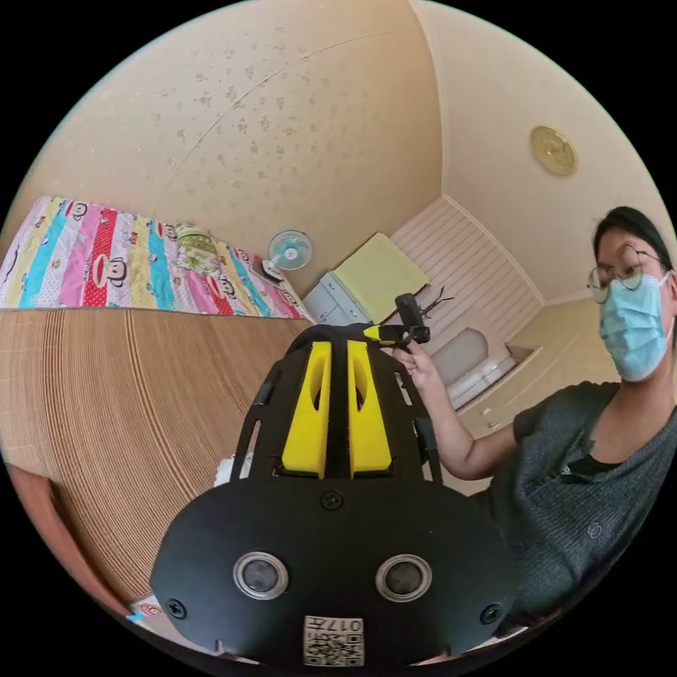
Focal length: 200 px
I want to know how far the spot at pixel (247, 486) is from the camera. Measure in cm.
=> Estimated at 4.7cm.
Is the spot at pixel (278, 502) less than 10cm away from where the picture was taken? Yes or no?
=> yes
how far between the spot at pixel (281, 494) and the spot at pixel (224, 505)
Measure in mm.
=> ~18mm
